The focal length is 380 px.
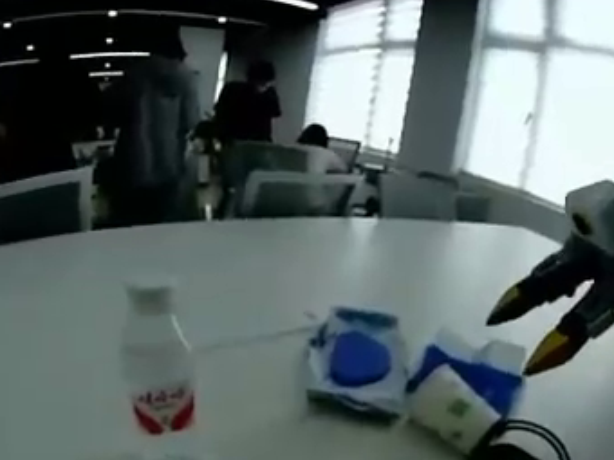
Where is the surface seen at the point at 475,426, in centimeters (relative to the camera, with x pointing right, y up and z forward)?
(16.3, -18.6, 30.9)

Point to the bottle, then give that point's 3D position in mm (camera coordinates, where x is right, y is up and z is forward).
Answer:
[159,385], at (-106, -103, 239)

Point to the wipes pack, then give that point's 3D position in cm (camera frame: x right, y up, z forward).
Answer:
(360, 356), at (6.7, -15.9, 46.4)

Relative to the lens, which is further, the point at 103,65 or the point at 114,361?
the point at 103,65

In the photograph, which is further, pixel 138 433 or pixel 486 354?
pixel 486 354

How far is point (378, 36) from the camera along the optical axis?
13.277 feet

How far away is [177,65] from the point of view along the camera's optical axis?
1830 mm

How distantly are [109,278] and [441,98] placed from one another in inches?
129.95

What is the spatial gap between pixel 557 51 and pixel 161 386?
3.140 m

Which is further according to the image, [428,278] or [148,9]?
[148,9]

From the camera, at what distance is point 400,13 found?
373.0 cm

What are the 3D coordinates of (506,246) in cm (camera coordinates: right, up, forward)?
(65.4, -3.2, 114.8)

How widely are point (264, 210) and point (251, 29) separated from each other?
604.8cm

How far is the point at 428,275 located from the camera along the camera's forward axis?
80.3 cm

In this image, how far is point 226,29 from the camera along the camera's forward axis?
5.873 metres

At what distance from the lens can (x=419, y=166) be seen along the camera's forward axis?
3498 millimetres

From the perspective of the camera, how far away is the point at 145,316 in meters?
0.234

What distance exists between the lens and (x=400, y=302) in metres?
0.659

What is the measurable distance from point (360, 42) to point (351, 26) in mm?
387
